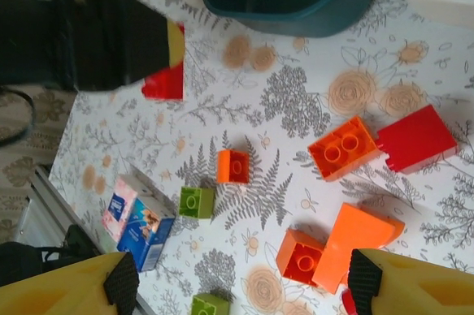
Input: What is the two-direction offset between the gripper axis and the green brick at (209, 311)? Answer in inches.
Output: 1.2 in left, 7.9 in down
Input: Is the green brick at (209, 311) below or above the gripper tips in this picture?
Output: below
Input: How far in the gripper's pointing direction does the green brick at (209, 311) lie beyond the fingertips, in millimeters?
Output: 137 mm
